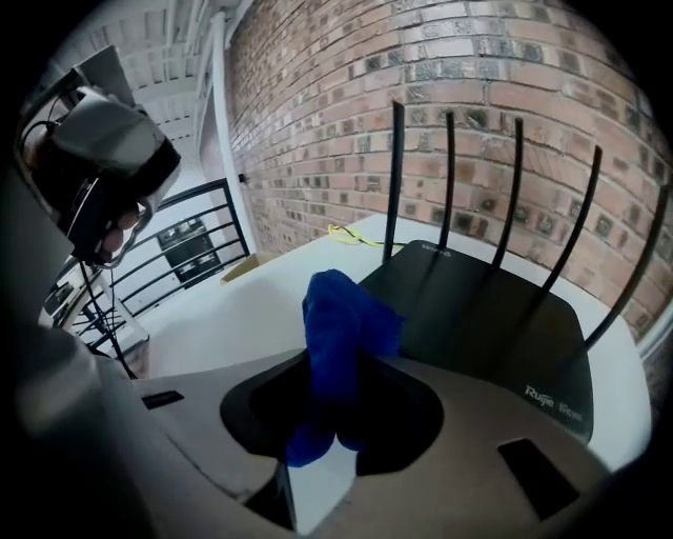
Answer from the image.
does the cloth near (x=342, y=326) sit closer to the lens than the spot at (x=271, y=291) does
yep
What distance separates the spot at (x=250, y=184) from the camera in inches?
47.8
How far does the camera sit from the spot at (x=376, y=227) in inches?
15.5
How much distance separates the camera from the spot at (x=441, y=171) in inches?
12.2
Estimate the distance between the camera and the spot at (x=439, y=210). In inches, please.
14.2
